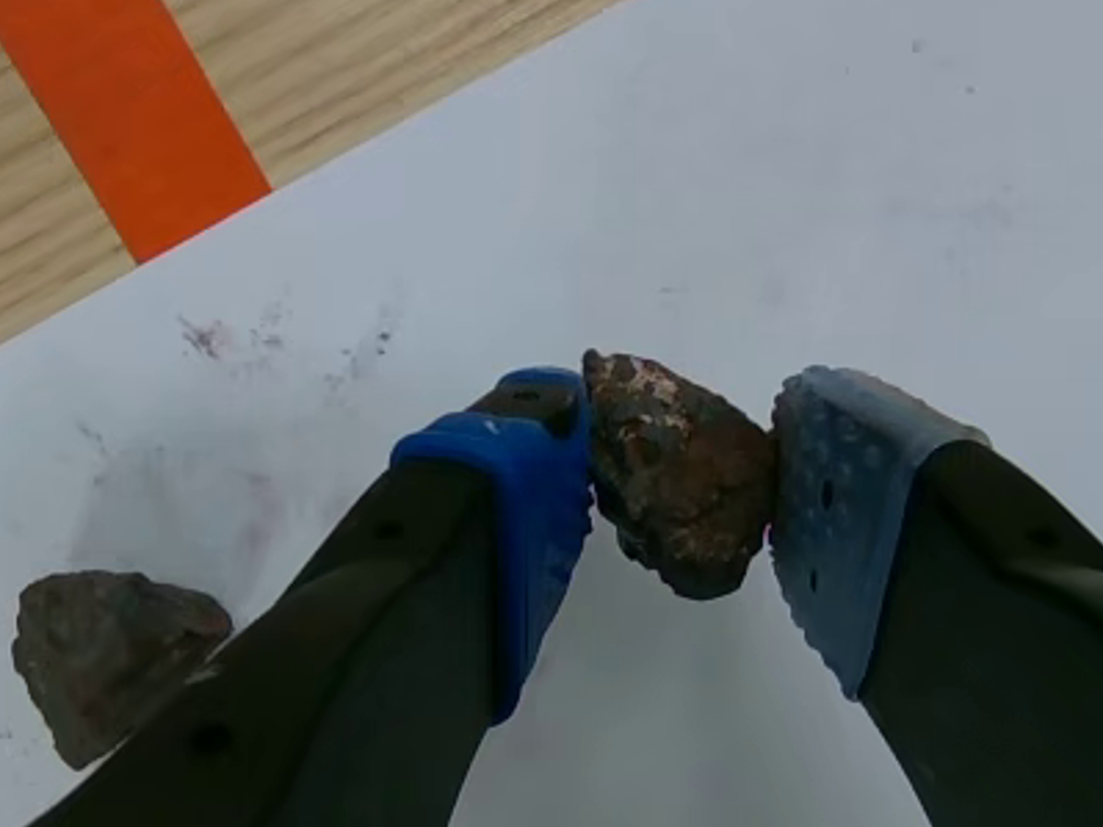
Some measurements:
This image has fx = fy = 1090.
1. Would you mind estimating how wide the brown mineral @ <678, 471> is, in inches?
0.9 in
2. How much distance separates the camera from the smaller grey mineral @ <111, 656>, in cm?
12.8 cm
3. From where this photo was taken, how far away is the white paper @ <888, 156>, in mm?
153 mm
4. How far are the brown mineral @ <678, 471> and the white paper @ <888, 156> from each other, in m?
0.059 m
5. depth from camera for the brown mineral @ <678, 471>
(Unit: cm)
12.9 cm
